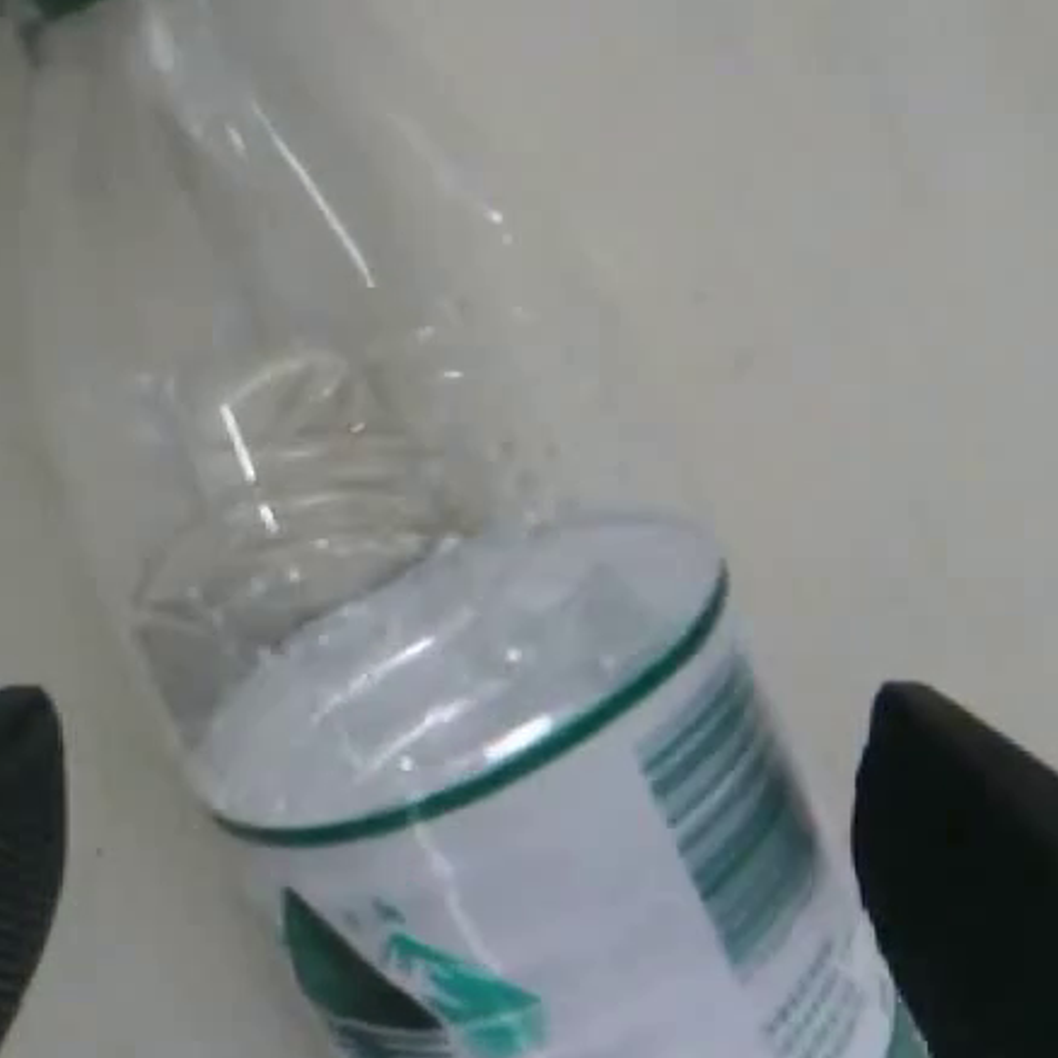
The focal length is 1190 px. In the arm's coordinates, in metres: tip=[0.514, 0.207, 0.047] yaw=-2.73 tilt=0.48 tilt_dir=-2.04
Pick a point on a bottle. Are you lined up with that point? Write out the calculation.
Bottle: pixel (436, 643)
Going straight down, the gripper lands at: (474, 768)
Offset right in the picture ≈ -0.005 m
Offset up in the picture ≈ 0.013 m
Picture right, in the arm's axes = (cos(yaw), sin(yaw)) = (cos(-2.73), sin(-2.73)) = (-0.916, -0.400)
Picture up, in the arm's axes = (-sin(yaw), cos(yaw)) = (0.400, -0.916)
Move = offset right × picture right + offset up × picture up = -0.005 × (-0.916, -0.400) + 0.013 × (0.400, -0.916) = (0.010, -0.010) m
Target = tip + move = (0.514, 0.207) + (0.010, -0.010) = (0.524, 0.197) m
Length of the move = √(0.010² + (-0.010)²) = 0.014 m
Lined up (within 0.02 m)? 0.014 < 0.02, so yes
